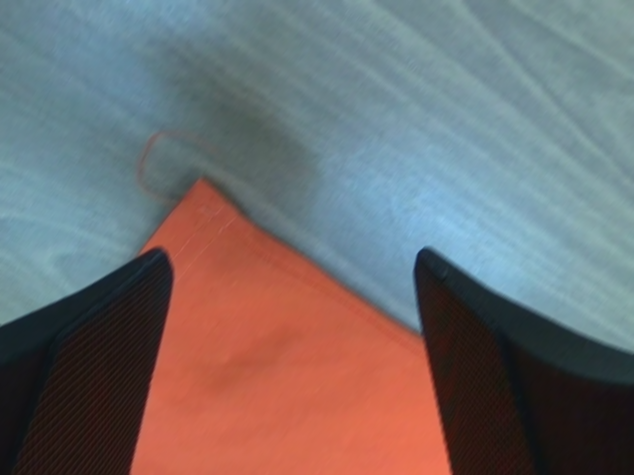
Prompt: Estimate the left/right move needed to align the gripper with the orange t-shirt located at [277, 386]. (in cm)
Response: Centering the tool tip on the orange t-shirt located at [277, 386] calls for a sideways translation of 0.9 cm left.

